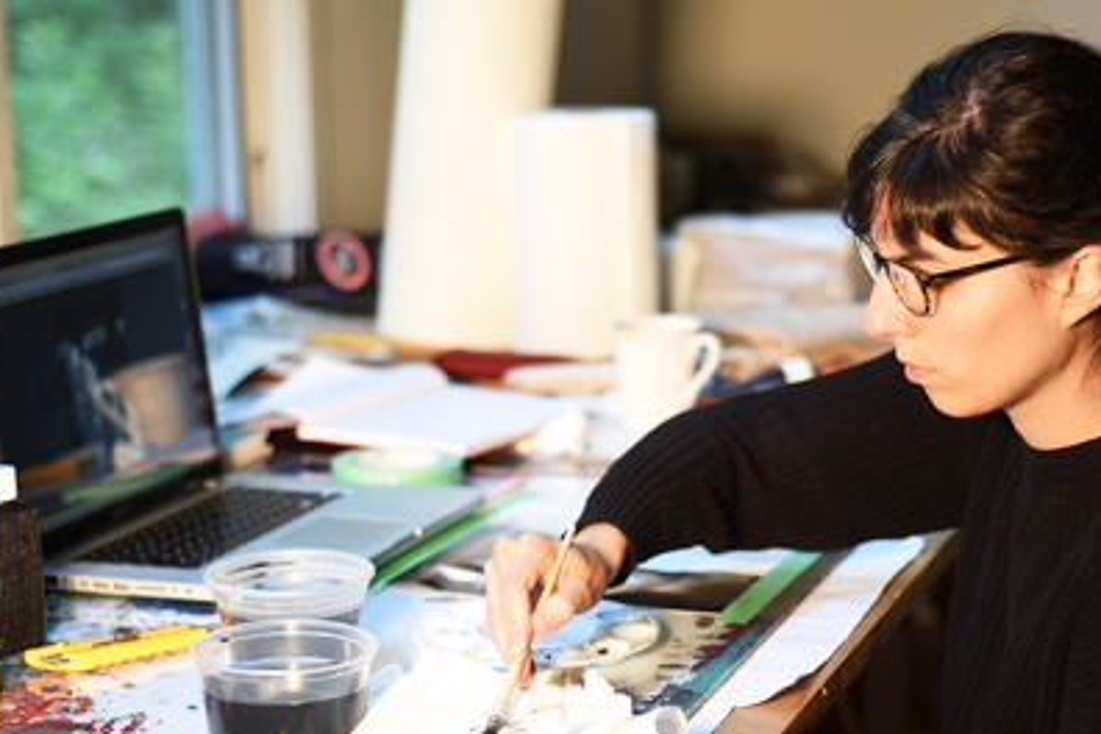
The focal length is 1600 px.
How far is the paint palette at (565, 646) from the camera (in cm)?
119.1
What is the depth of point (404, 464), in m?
1.622
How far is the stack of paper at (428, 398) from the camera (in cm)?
180.0
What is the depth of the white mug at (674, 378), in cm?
181.1
